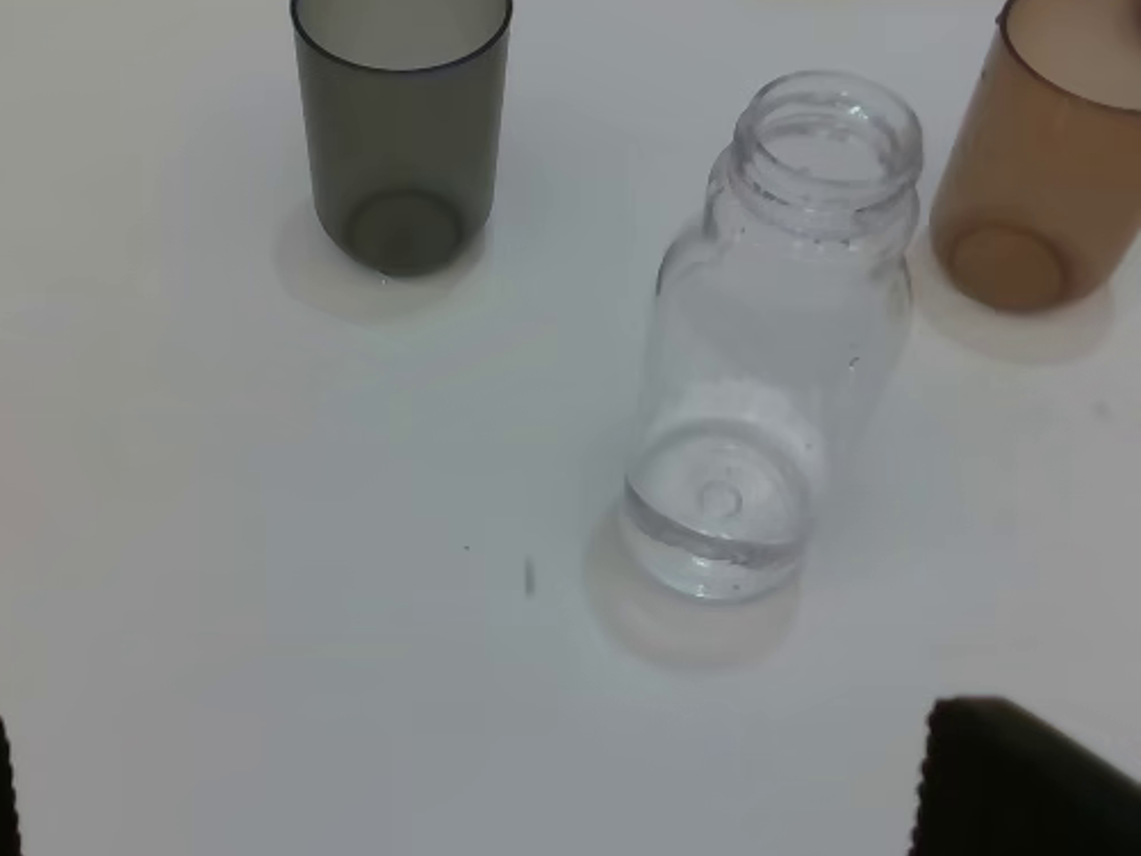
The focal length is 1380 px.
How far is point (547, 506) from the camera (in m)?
0.421
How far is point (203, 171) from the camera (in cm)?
51.8
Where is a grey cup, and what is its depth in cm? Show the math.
Pixel: (399, 19)
Edges: (304, 107), (499, 107)
Size in the image = 499 - 304 = 195 px
Physical size ~ 6.2 cm
Depth = focal length * physical size / size in the image = 1380 * 6.2 / 195 = 43.9 cm
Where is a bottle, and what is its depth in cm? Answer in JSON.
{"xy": [784, 303], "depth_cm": 32.2}
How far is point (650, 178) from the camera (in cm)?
51.5
